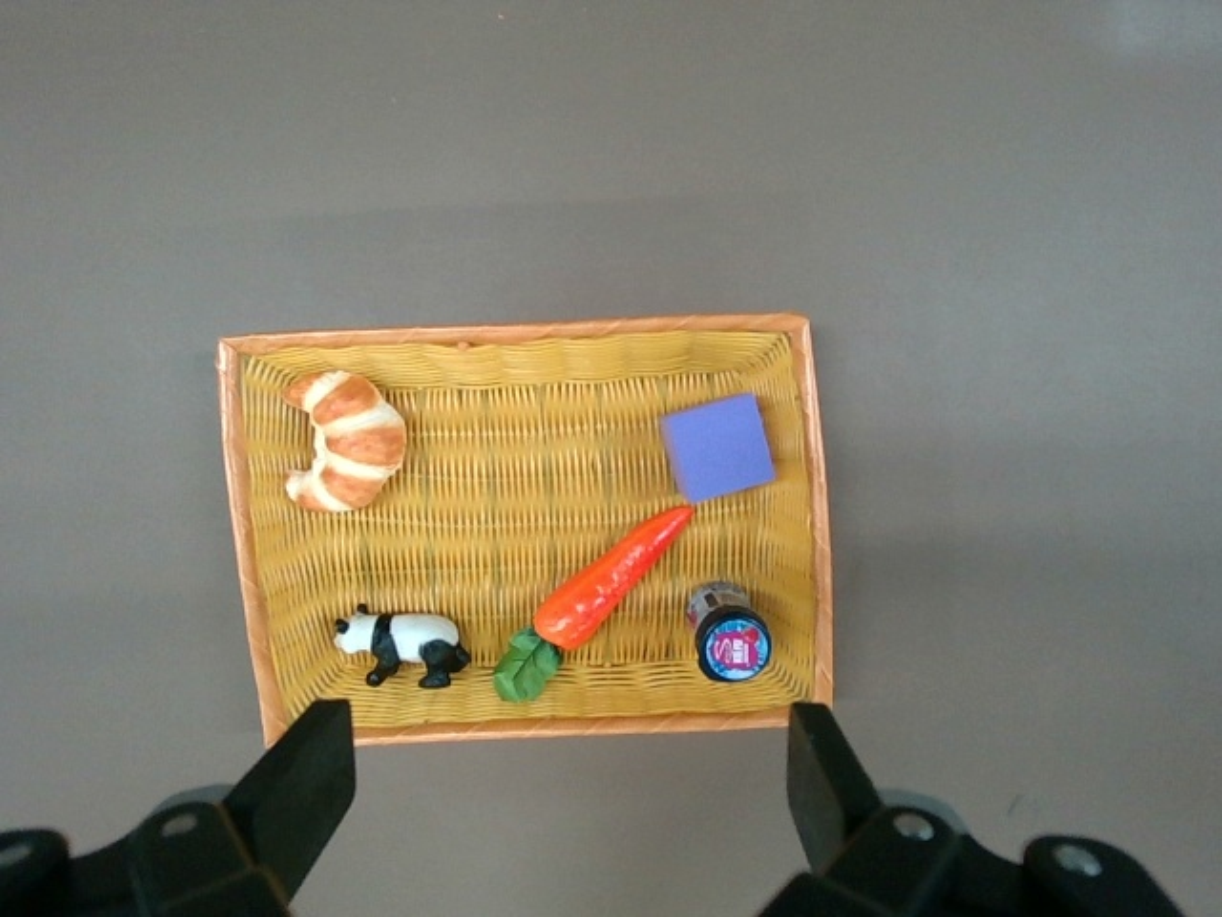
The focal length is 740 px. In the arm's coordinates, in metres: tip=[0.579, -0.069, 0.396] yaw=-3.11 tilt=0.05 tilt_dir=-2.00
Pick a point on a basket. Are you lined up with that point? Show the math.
Basket: at (537, 457)
Going straight down, the gripper lands at: (593, 527)
Offset right in the image ~ -0.040 m
Offset up in the image ~ 0.053 m
Image right, in the arm's axes = (cos(yaw), sin(yaw)) = (cos(-3.11), sin(-3.11)) = (-1.000, -0.032)
Image up, in the arm's axes = (-sin(yaw), cos(yaw)) = (0.032, -1.000)
Move = offset right * image right + offset up * image up = -0.040 * (-1.000, -0.032) + 0.053 * (0.032, -1.000) = (0.042, -0.052) m
New position = tip + move = (0.579, -0.069) + (0.042, -0.052) = (0.621, -0.121) m
Length of the move = sqrt(0.042**2 + (-0.052)**2) = 0.067 m
Lined up (within 0.02 m)? 0.067 >= 0.02, so no
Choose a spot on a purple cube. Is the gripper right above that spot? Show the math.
Purple cube: at (718, 453)
Going straight down, the gripper lands at: (593, 527)
Offset right in the image ~ 0.086 m
Offset up in the image ~ 0.055 m
Image right, in the arm's axes = (cos(yaw), sin(yaw)) = (cos(-3.11), sin(-3.11)) = (-1.000, -0.032)
Image up, in the arm's axes = (-sin(yaw), cos(yaw)) = (0.032, -1.000)
Move = offset right * image right + offset up * image up = 0.086 * (-1.000, -0.032) + 0.055 * (0.032, -1.000) = (-0.084, -0.058) m
New position = tip + move = (0.579, -0.069) + (-0.084, -0.058) = (0.495, -0.127) m
Length of the move = sqrt((-0.084)**2 + (-0.058)**2) = 0.102 m
Lined up (within 0.02 m)? 0.102 >= 0.02, so no
